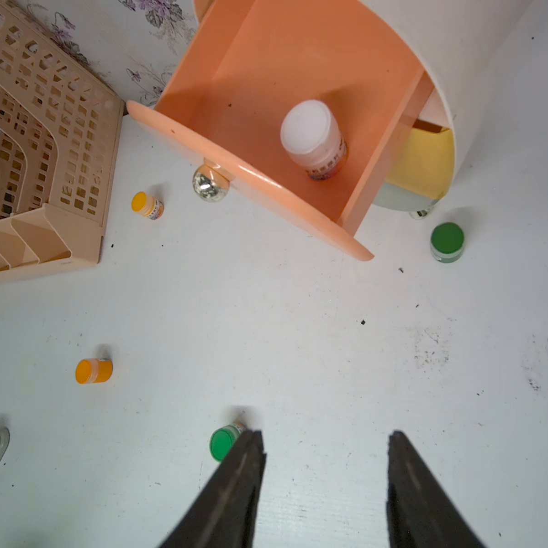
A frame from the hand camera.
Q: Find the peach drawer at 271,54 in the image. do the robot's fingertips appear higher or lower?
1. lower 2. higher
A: 1
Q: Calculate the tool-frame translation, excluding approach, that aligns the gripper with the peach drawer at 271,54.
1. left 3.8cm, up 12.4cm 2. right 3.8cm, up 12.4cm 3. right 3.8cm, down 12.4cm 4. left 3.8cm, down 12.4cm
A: 1
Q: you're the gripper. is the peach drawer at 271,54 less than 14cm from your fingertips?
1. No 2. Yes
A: 1
